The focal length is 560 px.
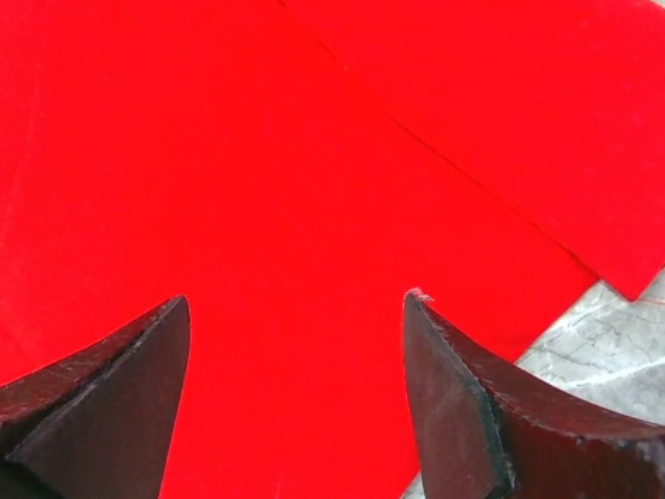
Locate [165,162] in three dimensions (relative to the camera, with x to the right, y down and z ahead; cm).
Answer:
(-7.7, -4.0, 25.4)

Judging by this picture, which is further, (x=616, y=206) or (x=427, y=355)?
(x=616, y=206)

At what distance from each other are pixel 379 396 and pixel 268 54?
0.514ft

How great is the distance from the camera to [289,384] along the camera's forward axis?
0.24 meters

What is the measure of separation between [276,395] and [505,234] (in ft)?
0.38

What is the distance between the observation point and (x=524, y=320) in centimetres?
22.2

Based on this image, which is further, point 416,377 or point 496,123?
point 496,123

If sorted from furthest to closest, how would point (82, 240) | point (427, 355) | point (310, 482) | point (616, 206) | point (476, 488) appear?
point (82, 240) > point (310, 482) > point (616, 206) > point (427, 355) > point (476, 488)

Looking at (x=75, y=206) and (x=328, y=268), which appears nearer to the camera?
(x=328, y=268)

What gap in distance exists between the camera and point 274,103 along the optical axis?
0.24m

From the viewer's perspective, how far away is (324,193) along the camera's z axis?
0.784ft

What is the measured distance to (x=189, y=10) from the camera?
254 millimetres

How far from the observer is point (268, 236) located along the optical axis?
0.798 ft

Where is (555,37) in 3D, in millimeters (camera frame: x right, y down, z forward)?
(88, -84, 220)

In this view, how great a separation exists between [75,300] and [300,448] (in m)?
0.13

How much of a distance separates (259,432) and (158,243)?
0.10 m

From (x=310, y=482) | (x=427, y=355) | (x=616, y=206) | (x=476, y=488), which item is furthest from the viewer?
(x=310, y=482)

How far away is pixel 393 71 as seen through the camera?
0.762ft

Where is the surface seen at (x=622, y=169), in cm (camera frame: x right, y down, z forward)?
(11.0, -3.0, 21.3)

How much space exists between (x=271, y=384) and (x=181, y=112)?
0.13m

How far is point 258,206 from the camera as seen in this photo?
0.24 m

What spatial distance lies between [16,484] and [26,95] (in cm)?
26.0

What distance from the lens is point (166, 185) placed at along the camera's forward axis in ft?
0.83
